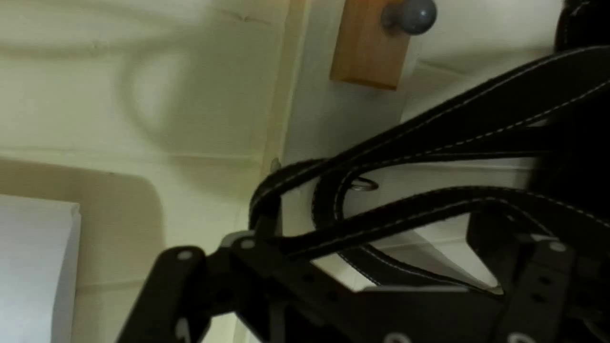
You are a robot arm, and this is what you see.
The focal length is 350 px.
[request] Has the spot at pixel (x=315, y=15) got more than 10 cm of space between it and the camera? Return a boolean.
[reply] True
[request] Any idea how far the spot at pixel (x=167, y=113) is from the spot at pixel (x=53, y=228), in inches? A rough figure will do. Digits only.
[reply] 3
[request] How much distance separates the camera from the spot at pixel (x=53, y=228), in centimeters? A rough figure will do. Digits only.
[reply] 14
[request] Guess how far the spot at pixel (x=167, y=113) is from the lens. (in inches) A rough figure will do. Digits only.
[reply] 8
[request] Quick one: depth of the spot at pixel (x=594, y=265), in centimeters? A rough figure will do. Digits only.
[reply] 11
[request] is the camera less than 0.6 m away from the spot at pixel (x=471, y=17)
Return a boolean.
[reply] True
